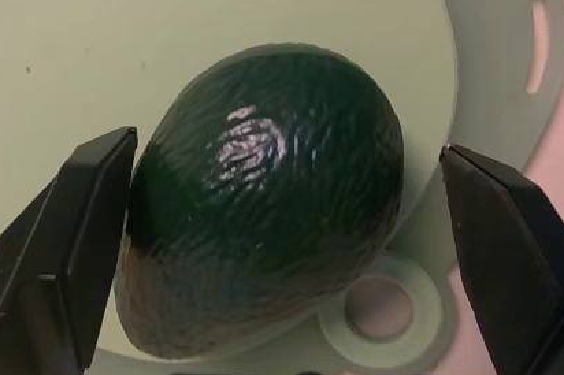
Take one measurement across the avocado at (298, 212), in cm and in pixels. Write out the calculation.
True size ≈ 5.3 cm
Endpoints: (132, 184), (394, 229)
Size in the image = √((394 - 132)² + (229 - 184)²) = 266 px
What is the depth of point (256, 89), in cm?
9.9
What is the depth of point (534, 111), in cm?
14.8
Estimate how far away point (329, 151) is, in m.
0.092
